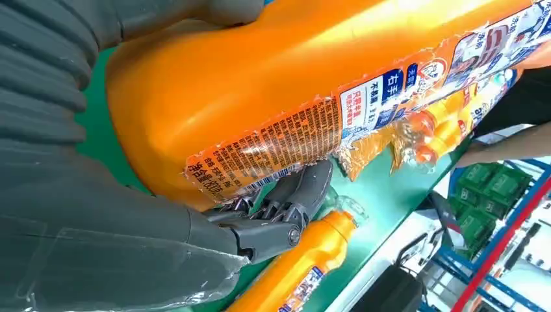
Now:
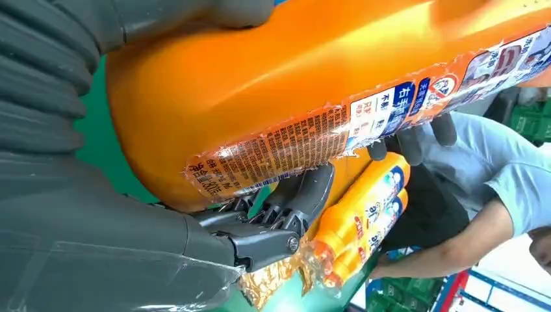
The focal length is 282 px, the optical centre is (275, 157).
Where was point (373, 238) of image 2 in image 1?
[477, 110]
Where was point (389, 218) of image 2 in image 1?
[498, 86]
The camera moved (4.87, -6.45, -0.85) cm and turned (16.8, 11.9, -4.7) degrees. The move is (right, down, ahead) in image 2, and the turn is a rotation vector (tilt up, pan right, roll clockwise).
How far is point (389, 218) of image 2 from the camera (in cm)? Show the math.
Same point in image 1: (498, 86)
Lens distortion: small
Without the rotation = (498, 86) rotated by (-16.8, -11.9, 4.7) degrees = (413, 187)
Parallax in y = 187 - 218 = -31 px
Pixels from centre = 187 - 157 = 30 px
Depth = (focal length × move down - pixels from centre × move ahead) / parallax = (282 × (-6.45) - 30 × (-0.85)) / (-31) = (-1818.9 - (-25.5)) / (-31) = -1793.4 / (-31) = 57.9 cm
